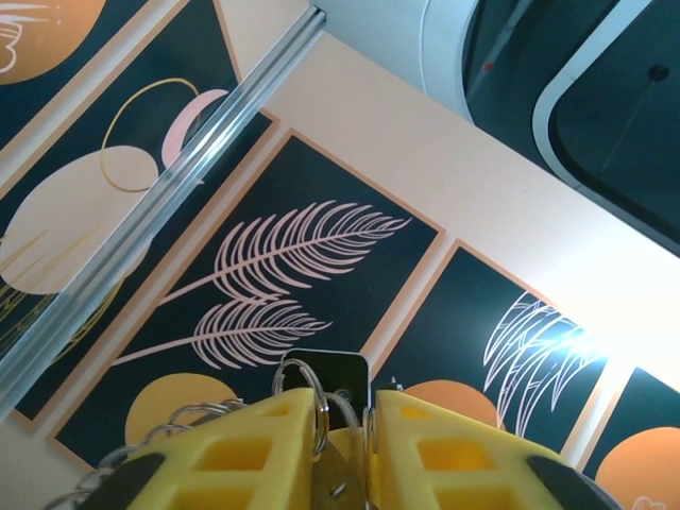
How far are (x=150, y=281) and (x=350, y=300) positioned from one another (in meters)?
0.327

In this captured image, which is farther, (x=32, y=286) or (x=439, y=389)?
(x=439, y=389)

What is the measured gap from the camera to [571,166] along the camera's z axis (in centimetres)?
226.0

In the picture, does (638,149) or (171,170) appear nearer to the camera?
(171,170)

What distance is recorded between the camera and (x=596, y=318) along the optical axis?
2.295 ft

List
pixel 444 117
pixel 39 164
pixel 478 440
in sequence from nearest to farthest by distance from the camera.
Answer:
pixel 478 440, pixel 39 164, pixel 444 117

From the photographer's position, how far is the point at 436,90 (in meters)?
2.374

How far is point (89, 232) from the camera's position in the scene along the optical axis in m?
0.608

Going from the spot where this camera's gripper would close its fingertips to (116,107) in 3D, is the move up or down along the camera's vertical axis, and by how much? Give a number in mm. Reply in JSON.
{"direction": "up", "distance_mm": 216}

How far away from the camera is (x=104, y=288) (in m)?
0.665

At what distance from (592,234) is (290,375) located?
0.710 meters

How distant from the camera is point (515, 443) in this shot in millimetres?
67

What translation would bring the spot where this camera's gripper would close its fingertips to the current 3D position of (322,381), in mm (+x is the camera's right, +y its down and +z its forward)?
(-9, 25, 105)

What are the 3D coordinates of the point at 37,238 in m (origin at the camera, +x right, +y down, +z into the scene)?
(-0.378, -0.024, 0.524)

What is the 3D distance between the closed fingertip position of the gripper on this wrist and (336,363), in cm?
11.2

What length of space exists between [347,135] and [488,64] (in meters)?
1.987

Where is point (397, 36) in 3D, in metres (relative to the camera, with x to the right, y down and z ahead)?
(0.301, -1.107, 2.095)

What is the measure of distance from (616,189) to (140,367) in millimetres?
2484

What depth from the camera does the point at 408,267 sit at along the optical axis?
2.310 ft

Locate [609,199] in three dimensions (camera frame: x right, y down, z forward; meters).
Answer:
(1.484, -0.318, 2.277)

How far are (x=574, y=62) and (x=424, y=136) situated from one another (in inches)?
58.77

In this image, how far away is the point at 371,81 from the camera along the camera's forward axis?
2.518 ft

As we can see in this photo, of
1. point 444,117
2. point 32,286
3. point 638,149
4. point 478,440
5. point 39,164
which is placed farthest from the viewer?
point 638,149

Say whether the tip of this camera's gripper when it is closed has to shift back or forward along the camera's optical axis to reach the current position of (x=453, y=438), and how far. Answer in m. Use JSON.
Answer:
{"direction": "back", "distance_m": 0.023}

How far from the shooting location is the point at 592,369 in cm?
68.3

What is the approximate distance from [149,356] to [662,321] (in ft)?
2.782

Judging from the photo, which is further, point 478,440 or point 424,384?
point 424,384
